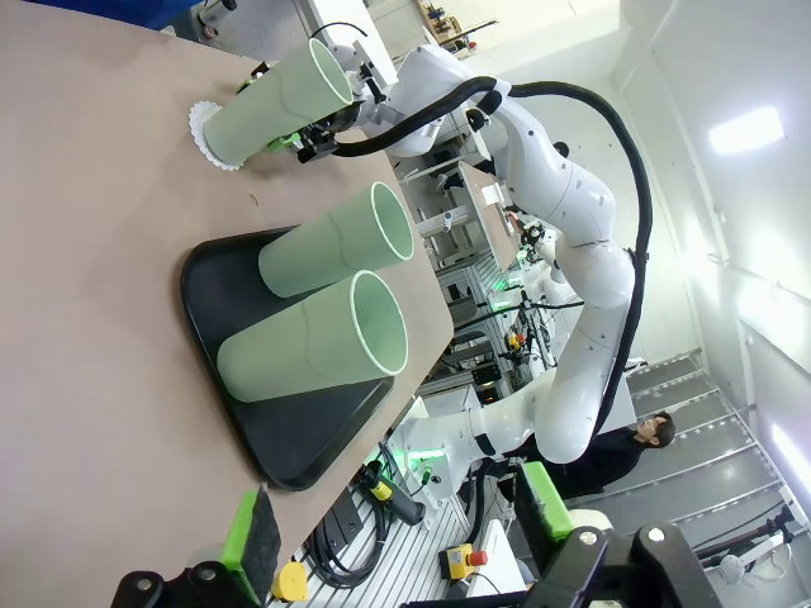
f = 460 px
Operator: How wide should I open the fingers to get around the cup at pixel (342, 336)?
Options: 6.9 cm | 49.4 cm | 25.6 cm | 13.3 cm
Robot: 6.9 cm
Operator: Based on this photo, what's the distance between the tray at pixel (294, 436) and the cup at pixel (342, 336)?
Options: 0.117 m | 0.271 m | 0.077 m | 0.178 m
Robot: 0.178 m
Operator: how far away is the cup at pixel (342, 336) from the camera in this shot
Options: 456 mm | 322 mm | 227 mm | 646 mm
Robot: 322 mm
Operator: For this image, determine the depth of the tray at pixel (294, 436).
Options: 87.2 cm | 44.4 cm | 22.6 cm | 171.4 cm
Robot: 44.4 cm
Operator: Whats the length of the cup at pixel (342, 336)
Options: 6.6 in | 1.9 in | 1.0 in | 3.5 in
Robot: 6.6 in
